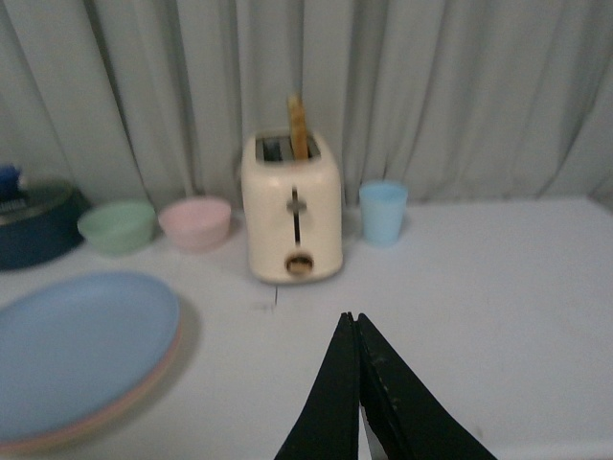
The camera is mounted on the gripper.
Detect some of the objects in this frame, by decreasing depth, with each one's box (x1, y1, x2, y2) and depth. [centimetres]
- pink bowl: [158, 196, 231, 252], 67.9 cm
- green bowl: [78, 200, 156, 255], 67.5 cm
- light blue cup: [359, 180, 408, 246], 56.6 cm
- bread slice: [287, 94, 308, 161], 48.7 cm
- cream toaster: [241, 130, 343, 284], 44.3 cm
- blue plate: [0, 272, 180, 448], 43.3 cm

